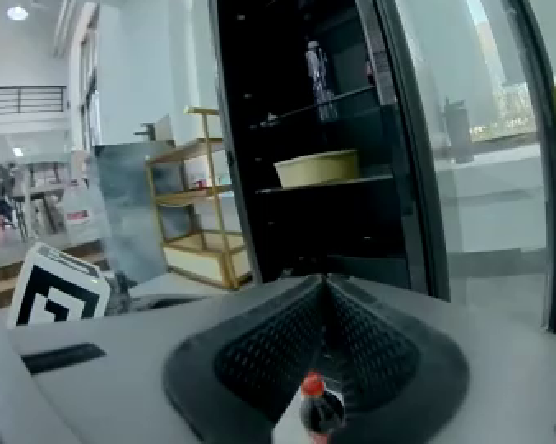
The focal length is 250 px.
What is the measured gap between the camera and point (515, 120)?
0.295m

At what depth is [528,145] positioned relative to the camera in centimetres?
29.8

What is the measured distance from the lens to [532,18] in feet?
0.635

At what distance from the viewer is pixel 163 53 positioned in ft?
5.028

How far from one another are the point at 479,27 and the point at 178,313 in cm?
55.2

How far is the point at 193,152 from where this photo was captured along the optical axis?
1291mm

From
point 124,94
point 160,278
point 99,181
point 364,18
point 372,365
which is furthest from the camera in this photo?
point 124,94

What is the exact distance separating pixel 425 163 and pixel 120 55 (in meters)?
3.192

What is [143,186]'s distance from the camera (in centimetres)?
147.1

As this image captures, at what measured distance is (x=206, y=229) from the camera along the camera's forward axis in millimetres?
1719

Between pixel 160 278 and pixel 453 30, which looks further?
pixel 160 278

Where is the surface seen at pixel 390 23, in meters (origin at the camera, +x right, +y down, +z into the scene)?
(0.111, -0.198, 0.181)

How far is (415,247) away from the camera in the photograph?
242 millimetres

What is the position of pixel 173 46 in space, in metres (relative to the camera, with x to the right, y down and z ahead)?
(-0.822, -1.197, 1.481)

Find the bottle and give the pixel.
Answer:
[321,411]

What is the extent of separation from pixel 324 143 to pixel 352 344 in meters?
0.593

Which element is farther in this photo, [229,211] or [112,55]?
[112,55]

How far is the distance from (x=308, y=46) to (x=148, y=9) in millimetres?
2078
